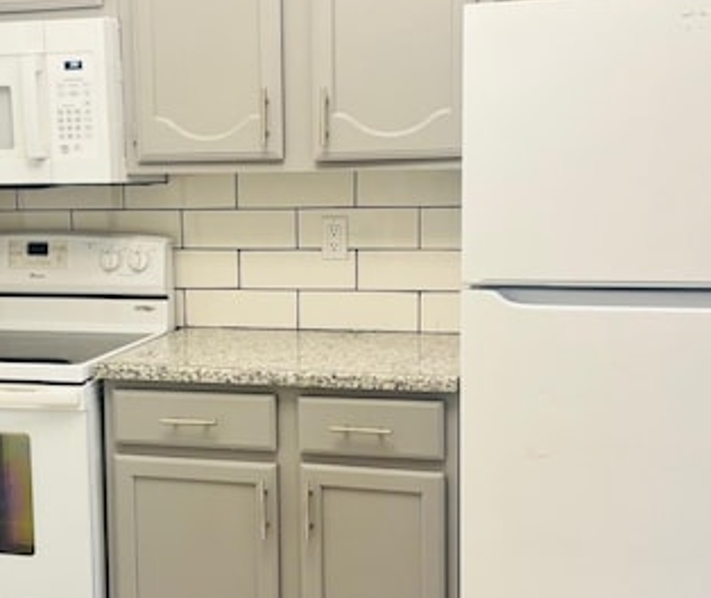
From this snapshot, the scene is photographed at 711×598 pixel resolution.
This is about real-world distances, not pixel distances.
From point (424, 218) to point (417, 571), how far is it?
3.06ft

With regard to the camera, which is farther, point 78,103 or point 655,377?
point 78,103

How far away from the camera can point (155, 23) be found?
9.36 feet

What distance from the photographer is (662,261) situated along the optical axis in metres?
2.21

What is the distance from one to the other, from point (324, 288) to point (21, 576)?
1045 millimetres

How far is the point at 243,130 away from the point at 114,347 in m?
0.63

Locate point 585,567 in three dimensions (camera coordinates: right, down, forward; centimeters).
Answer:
(44, 51, 230)

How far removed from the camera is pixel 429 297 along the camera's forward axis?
3.07 metres

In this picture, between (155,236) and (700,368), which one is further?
(155,236)

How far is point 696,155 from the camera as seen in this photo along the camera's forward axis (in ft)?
7.14

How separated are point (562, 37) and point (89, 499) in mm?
1440

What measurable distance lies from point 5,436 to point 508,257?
4.11 ft

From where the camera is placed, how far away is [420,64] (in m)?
2.72

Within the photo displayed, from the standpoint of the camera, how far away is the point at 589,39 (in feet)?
7.24

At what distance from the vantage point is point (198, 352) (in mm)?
2835

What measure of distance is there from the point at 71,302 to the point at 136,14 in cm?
81

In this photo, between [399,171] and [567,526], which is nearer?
[567,526]

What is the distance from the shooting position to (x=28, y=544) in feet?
9.04

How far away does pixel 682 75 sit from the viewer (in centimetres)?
217

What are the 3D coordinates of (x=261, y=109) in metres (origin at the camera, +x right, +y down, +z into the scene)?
(-0.22, -0.44, 2.82)

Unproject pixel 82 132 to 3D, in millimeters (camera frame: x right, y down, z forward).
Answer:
(-657, -400, 2868)
